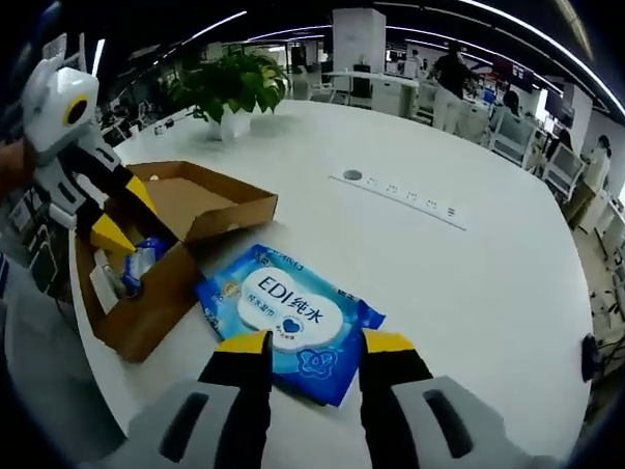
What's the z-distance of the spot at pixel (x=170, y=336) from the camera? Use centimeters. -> Roughly 20.9 centimeters from the viewpoint.
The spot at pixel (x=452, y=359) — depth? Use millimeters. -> It's about 182 millimeters away.
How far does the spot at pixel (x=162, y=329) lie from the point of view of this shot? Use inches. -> 7.9 inches from the camera.
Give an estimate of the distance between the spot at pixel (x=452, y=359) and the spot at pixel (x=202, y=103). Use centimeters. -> About 77.0 centimeters apart.
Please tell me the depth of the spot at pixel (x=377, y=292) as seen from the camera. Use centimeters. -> Roughly 25.4 centimeters from the viewpoint.
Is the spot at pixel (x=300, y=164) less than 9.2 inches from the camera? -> Nope
